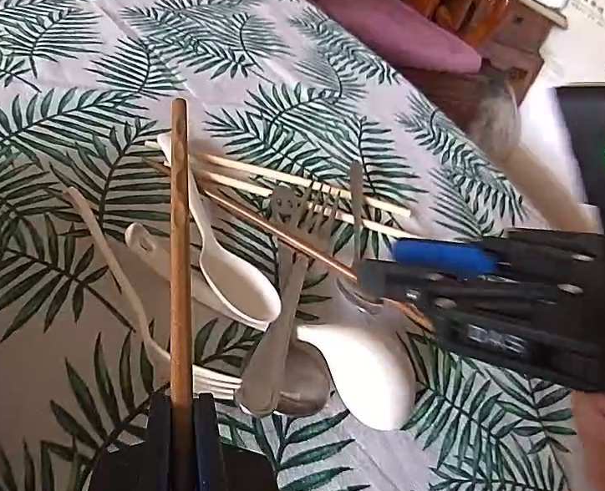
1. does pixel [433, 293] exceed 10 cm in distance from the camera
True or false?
True.
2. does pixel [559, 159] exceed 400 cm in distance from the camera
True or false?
False.
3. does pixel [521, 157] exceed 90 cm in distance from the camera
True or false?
True.
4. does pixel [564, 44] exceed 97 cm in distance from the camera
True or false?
True.
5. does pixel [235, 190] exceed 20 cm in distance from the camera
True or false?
True.
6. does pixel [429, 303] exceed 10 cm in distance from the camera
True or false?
True.
